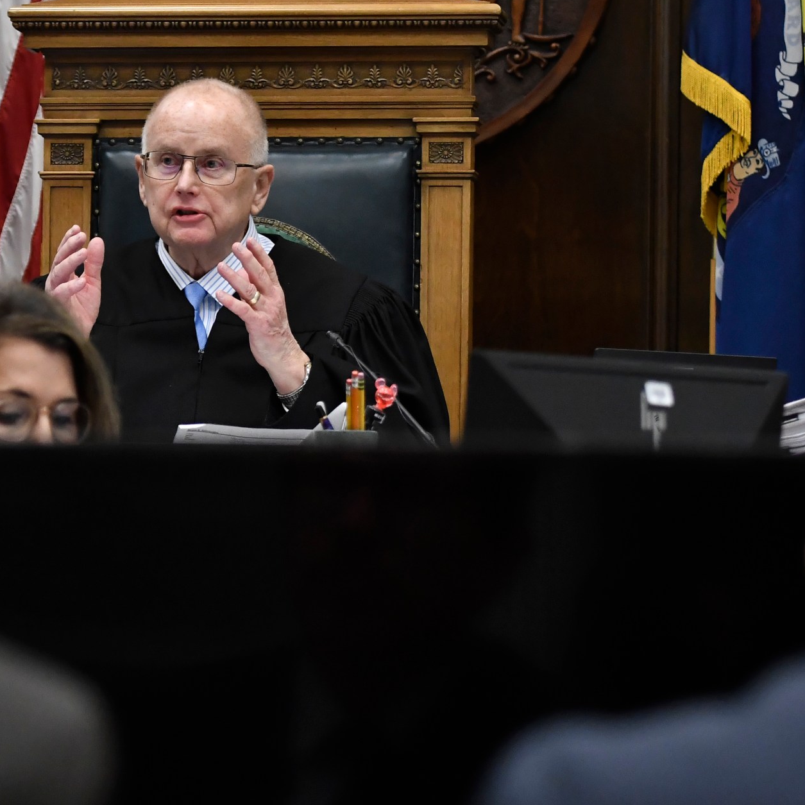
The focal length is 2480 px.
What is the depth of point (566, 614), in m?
2.497
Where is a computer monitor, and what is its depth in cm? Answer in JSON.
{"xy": [620, 403], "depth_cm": 294.3}
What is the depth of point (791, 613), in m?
2.525
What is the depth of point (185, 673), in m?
2.482
